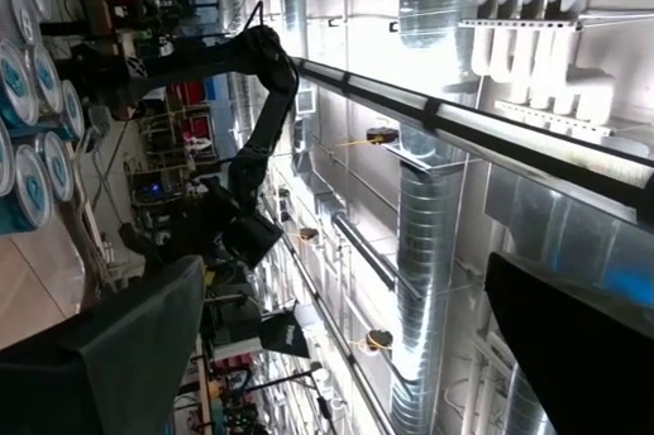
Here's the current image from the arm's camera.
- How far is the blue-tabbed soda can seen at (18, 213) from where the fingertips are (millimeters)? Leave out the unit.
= 203
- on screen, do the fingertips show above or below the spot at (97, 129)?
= below
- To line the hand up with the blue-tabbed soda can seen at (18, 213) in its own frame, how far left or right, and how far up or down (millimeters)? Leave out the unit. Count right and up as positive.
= [-167, -27]
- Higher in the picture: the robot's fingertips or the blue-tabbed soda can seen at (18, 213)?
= the blue-tabbed soda can seen at (18, 213)
